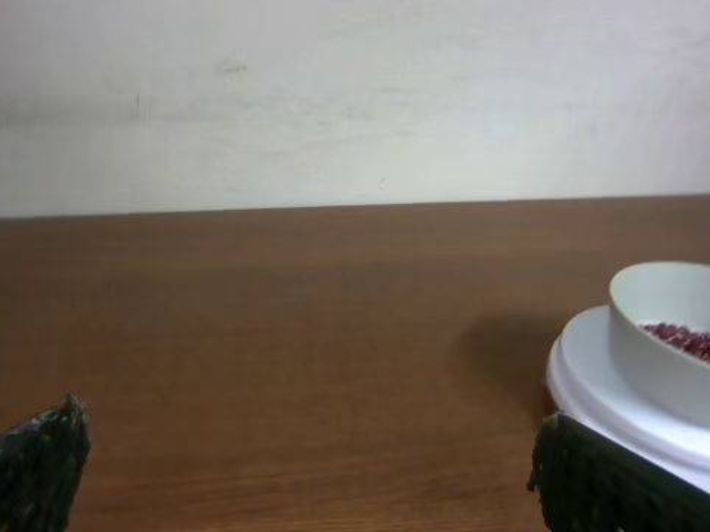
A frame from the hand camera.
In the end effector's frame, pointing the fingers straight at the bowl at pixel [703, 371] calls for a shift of 19.4 centimeters to the right and 8.0 centimeters down.
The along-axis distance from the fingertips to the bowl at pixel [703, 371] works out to 12.1 centimeters.
